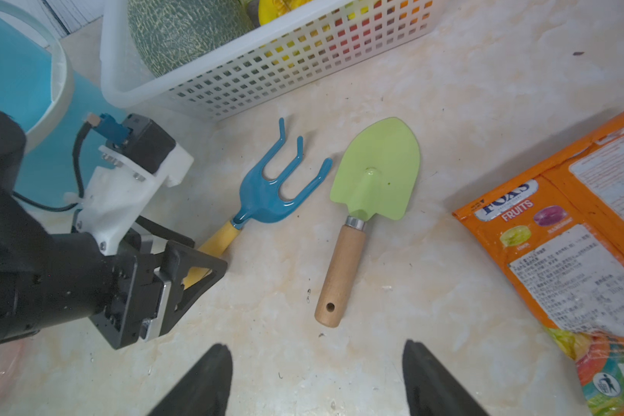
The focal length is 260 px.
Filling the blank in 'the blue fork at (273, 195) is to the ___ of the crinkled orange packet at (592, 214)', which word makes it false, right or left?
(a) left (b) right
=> b
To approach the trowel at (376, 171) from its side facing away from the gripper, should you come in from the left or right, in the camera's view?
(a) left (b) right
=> b
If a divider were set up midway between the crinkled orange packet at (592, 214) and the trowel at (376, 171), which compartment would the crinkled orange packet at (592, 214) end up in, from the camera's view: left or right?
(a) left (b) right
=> b
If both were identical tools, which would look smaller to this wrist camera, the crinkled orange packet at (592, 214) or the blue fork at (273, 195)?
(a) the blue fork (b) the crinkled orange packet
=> a
